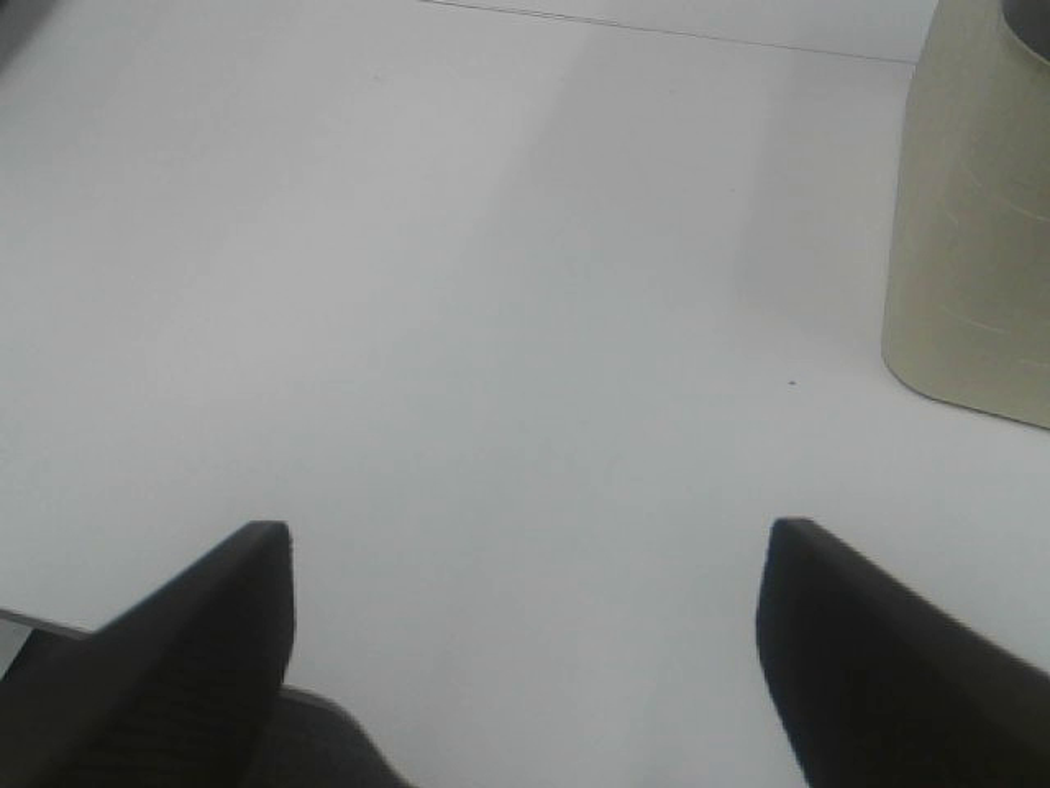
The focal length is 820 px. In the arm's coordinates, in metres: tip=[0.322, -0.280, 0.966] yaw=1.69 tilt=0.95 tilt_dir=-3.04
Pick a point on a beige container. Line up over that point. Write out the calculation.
Beige container: at (976, 214)
Where the gripper would land: below the image
Gap right in the image: about 0.210 m
Gap up in the image: about 0.218 m
Image right, in the arm's axes = (cos(yaw), sin(yaw)) = (cos(1.69), sin(1.69)) = (-0.119, 0.993)
Image up, in the arm's axes = (-sin(yaw), cos(yaw)) = (-0.993, -0.119)
Move = gap right * image right + gap up * image up = 0.210 * (-0.119, 0.993) + 0.218 * (-0.993, -0.119) = (-0.241, 0.183) m
Target = tip + move = (0.322, -0.280) + (-0.241, 0.183) = (0.081, -0.097) m
Length of the move = sqrt((-0.241)^2 + 0.183^2) = 0.303 m
Lined up already (within 0.02 m)? 0.303 >= 0.02, so no
